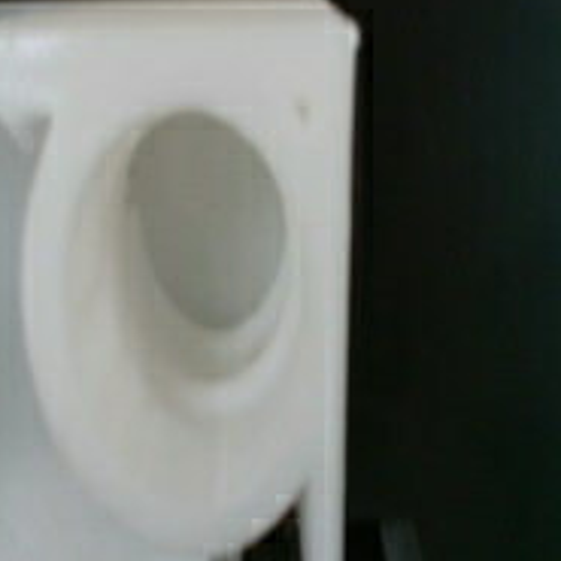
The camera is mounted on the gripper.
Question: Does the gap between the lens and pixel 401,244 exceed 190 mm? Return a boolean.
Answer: false

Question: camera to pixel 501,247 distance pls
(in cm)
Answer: around 10.6 cm

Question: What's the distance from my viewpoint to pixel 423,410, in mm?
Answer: around 111 mm

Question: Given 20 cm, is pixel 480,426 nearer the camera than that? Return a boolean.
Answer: true

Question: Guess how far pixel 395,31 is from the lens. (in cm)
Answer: around 9.2 cm

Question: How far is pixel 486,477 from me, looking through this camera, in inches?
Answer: around 4.7 in

